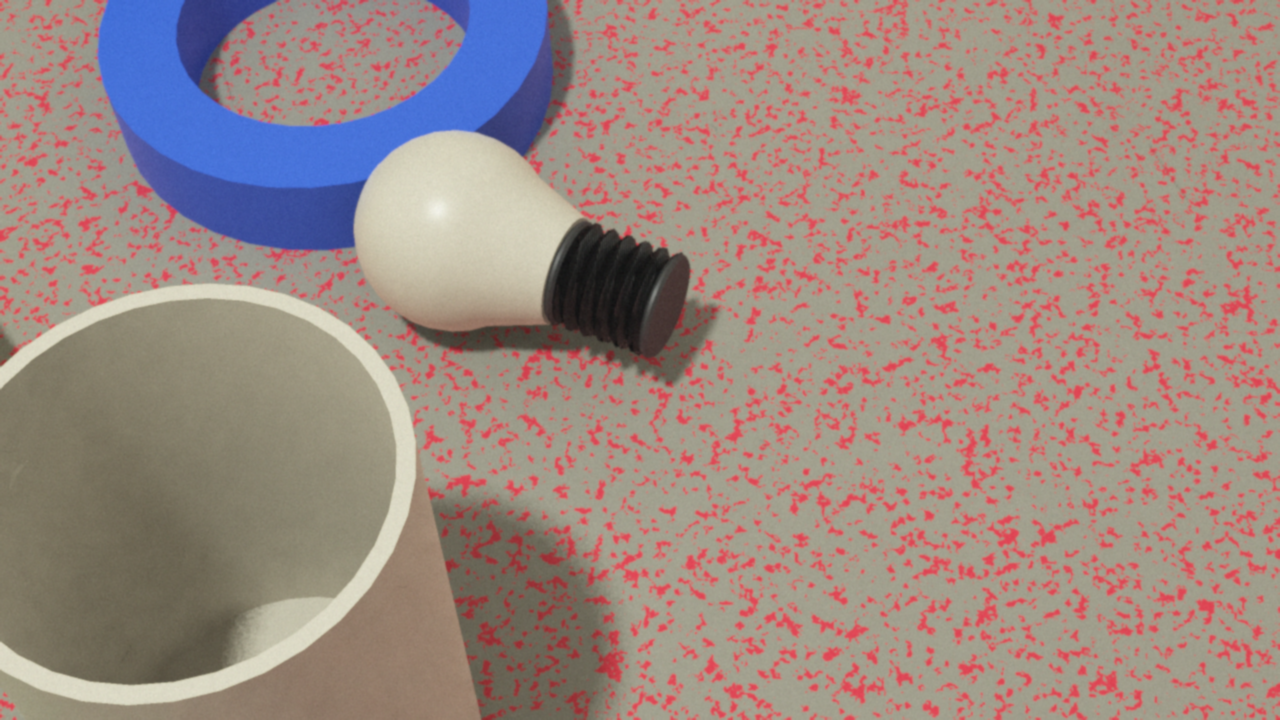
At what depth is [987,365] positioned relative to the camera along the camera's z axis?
1.365ft

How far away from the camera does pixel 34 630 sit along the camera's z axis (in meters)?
0.308

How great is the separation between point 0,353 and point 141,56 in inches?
3.31

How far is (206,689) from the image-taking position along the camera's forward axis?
0.825 feet

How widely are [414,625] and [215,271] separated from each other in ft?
0.591

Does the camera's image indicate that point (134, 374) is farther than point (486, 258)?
No

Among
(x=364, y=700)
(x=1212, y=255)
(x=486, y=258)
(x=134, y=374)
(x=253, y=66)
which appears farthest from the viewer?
(x=253, y=66)

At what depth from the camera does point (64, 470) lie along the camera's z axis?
1.009ft

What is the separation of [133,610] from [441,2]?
20.8cm

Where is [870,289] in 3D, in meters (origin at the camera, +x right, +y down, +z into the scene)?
(0.056, -0.017, 0.430)

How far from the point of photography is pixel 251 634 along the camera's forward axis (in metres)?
0.375

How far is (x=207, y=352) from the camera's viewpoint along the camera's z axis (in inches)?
11.99

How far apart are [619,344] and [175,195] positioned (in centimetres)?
12.6

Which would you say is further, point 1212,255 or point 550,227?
point 1212,255

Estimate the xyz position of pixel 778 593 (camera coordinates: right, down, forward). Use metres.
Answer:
(0.030, 0.051, 0.382)

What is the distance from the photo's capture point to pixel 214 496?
341 millimetres

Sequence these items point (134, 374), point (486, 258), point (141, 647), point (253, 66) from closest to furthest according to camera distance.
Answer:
point (134, 374) → point (141, 647) → point (486, 258) → point (253, 66)

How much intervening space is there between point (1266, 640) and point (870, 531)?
0.087 metres

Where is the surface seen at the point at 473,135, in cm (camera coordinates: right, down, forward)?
(-3.8, -5.2, 40.5)

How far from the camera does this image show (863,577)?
1.261 ft

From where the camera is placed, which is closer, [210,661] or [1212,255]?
[210,661]

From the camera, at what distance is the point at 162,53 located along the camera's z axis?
44.8 centimetres

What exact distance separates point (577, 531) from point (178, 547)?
89 millimetres
